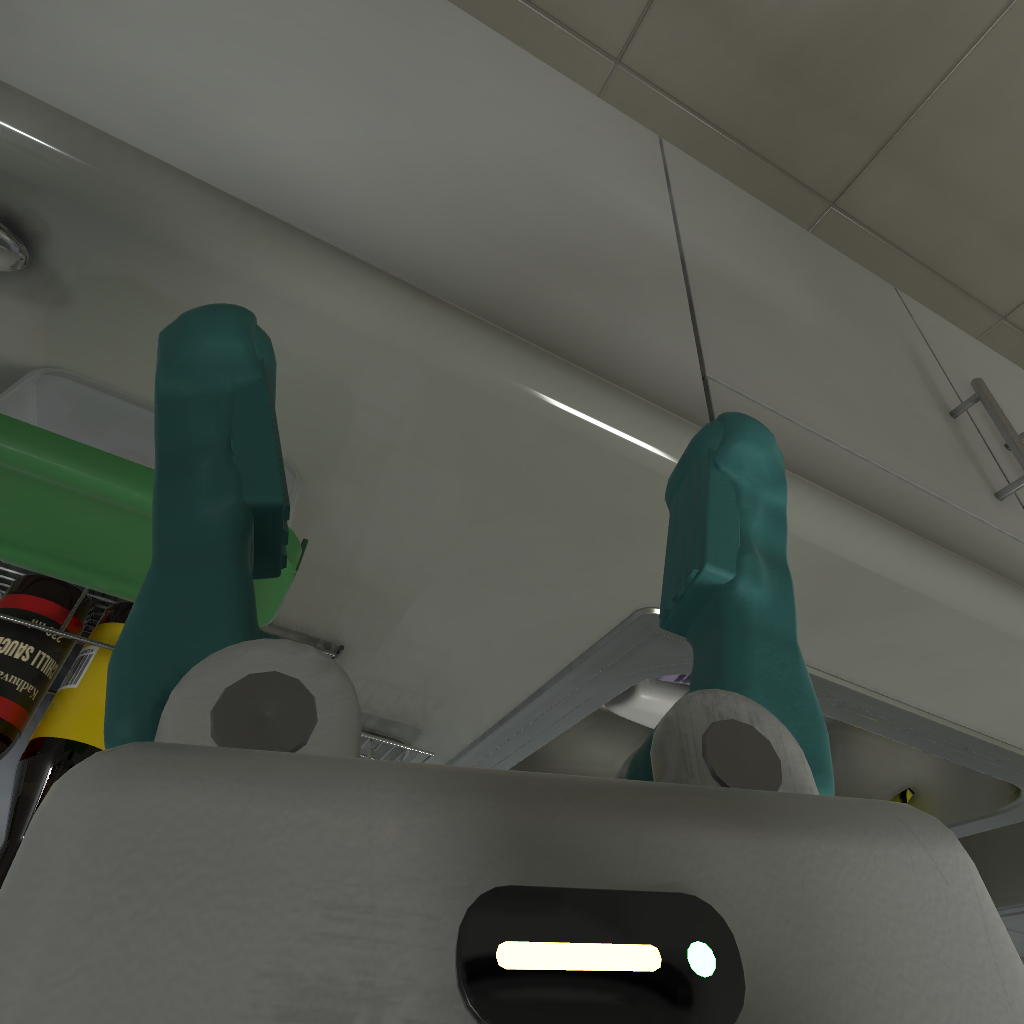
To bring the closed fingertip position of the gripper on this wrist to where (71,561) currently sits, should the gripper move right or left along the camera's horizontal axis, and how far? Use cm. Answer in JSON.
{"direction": "left", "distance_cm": 22.4}

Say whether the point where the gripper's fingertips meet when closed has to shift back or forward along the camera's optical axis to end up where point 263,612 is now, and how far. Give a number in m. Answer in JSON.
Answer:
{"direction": "forward", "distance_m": 0.242}

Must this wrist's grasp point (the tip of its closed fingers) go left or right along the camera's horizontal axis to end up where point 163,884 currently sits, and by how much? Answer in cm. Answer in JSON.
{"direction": "left", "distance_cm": 1.6}

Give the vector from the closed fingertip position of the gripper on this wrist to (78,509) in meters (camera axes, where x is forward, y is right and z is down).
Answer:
(0.196, -0.200, 0.017)

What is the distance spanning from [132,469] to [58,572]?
93 millimetres

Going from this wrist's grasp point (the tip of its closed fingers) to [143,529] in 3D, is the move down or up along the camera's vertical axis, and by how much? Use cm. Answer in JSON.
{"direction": "down", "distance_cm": 2.7}

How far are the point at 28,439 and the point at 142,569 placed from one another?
0.086 metres

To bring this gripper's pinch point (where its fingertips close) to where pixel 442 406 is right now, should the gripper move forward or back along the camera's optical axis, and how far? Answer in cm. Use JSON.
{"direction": "forward", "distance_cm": 21.4}

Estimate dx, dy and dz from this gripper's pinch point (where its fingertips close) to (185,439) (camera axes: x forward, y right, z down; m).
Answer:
(-0.033, -0.039, 0.009)

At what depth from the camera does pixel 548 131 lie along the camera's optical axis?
2.250 feet

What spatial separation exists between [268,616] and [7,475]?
0.135 metres

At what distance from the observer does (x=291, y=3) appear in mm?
572

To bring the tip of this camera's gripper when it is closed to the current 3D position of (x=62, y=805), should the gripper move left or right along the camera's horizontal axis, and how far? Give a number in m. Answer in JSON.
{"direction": "left", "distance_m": 0.024}

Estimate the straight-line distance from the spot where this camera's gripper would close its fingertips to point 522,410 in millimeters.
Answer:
215

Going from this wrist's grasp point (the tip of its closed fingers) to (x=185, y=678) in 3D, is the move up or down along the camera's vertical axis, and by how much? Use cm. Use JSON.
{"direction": "down", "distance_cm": 3.4}

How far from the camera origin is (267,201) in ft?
1.287

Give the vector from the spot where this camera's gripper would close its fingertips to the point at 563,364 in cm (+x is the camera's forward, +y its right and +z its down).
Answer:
(21.6, 3.0, -5.6)

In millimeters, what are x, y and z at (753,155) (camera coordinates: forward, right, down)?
(1021, 366, -540)

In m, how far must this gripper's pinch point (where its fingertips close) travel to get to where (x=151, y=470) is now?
0.249

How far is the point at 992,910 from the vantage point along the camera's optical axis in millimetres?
53
